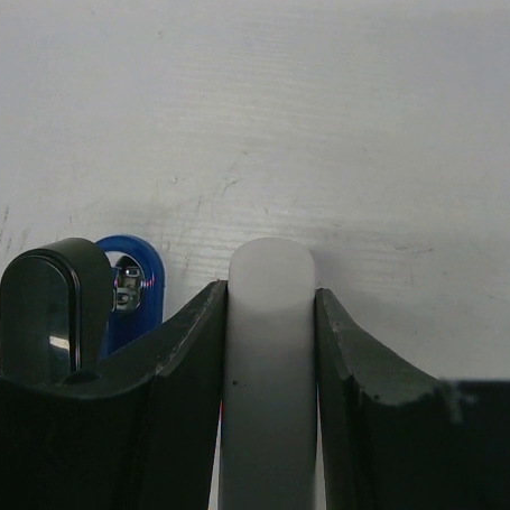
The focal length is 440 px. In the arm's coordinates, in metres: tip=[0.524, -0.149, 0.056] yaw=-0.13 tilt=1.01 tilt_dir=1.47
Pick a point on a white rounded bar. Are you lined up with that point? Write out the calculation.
White rounded bar: pixel (271, 342)
Going straight down, the gripper lands at: (270, 296)
Offset right in the picture ≈ 0.003 m
Offset up in the picture ≈ -0.013 m
Picture right, in the arm's axes = (cos(yaw), sin(yaw)) = (cos(-0.13), sin(-0.13)) = (0.992, -0.130)
Picture up, in the arm's axes = (-sin(yaw), cos(yaw)) = (0.130, 0.992)
Move = offset right × picture right + offset up × picture up = 0.003 × (0.992, -0.130) + (-0.013) × (0.130, 0.992) = (0.001, -0.013) m
Goal = tip + move = (0.524, -0.149) + (0.001, -0.013) = (0.525, -0.162) m
Length of the move = √(0.001² + (-0.013)²) = 0.013 m
Lined up (within 0.02 m)? 0.013 < 0.02, so yes
